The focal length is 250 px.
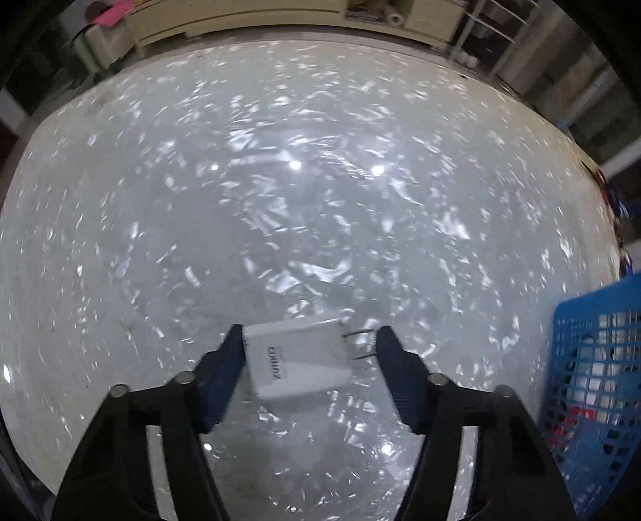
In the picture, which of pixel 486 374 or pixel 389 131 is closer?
pixel 486 374

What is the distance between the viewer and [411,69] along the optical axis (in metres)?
0.197

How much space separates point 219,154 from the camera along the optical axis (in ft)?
0.521

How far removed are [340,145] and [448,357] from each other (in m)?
0.168

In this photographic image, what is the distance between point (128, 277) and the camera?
0.137 metres

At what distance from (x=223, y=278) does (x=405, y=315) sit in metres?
0.114

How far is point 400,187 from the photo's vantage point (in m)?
0.162

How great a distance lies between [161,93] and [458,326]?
0.342 m

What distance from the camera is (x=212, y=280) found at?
0.141m

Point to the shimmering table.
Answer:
(281, 180)

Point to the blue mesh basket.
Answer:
[593, 385]

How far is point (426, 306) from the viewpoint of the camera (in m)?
0.146

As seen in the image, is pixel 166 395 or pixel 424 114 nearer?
pixel 166 395

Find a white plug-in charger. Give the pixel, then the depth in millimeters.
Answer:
[299,363], 109 millimeters

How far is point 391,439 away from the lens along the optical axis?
127 mm

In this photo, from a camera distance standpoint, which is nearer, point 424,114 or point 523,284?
point 523,284

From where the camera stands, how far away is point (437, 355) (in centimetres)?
14.0

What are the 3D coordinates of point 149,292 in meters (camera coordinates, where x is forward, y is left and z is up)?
(0.136, 0.111, -0.017)

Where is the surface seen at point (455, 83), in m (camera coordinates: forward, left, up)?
(0.200, -0.168, 0.221)

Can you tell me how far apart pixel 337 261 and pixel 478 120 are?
228 millimetres
